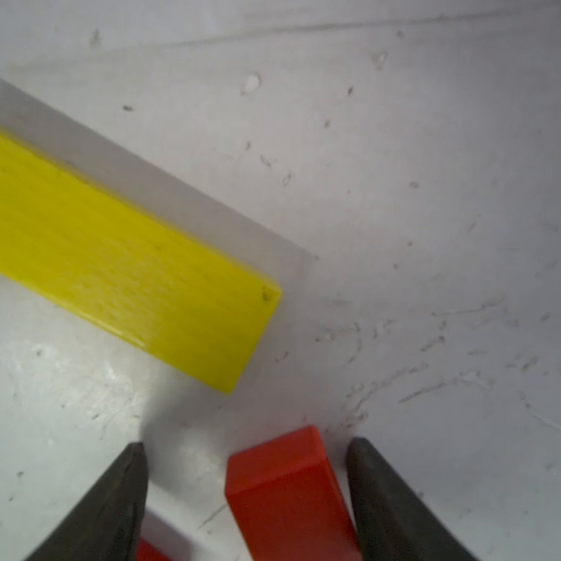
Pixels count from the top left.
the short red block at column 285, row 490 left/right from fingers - Right: 0.011 m.
